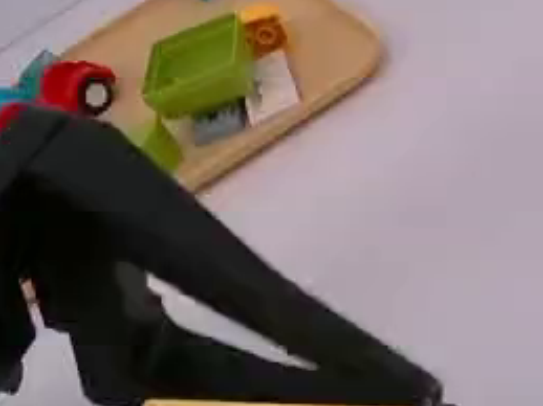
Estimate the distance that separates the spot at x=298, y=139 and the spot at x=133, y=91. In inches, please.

7.0 inches.

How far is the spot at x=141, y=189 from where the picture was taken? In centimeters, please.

14.3 centimeters.

